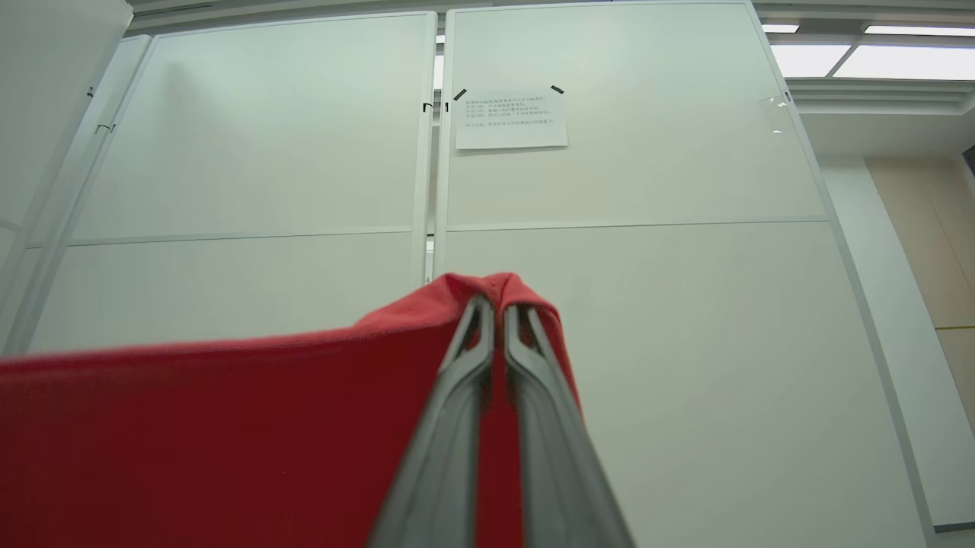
> Range to the paper notice? A rough figure will do.
1066 mm
> I'm curious how long the paper notice is. A rough figure will do.
308 mm
